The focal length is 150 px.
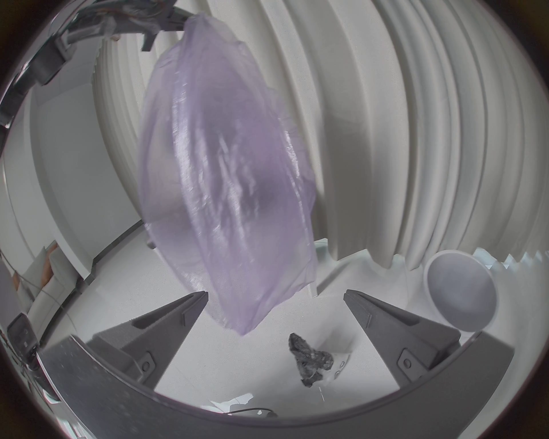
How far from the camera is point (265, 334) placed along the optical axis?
438 millimetres

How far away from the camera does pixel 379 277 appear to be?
488 millimetres

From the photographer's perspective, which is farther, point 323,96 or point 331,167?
point 331,167

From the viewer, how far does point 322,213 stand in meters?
0.611

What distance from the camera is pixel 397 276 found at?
0.457 metres

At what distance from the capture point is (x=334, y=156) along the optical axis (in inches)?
15.17

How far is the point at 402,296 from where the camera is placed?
15.17 inches

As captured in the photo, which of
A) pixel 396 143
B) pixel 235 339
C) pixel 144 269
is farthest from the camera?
pixel 144 269

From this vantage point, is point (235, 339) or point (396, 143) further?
point (235, 339)

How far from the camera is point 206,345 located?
42.5 centimetres

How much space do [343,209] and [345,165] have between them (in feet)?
0.503

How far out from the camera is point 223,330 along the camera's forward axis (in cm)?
47.5

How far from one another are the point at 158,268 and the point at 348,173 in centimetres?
134.7

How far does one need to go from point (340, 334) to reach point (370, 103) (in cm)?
69.9

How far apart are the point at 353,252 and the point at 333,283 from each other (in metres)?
0.168

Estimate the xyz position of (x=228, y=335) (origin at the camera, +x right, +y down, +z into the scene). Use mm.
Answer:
(-176, 435, 454)

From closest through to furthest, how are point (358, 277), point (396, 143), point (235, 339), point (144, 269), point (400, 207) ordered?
point (396, 143)
point (400, 207)
point (235, 339)
point (358, 277)
point (144, 269)

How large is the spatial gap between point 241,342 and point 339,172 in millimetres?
660

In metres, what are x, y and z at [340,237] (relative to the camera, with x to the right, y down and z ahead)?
(0.256, 0.066, 0.546)

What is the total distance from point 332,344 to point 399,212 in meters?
0.453

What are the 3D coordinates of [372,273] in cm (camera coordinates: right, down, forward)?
(40.4, 22.0, 52.1)

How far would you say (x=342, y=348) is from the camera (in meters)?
0.334

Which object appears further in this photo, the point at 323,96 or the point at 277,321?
the point at 277,321
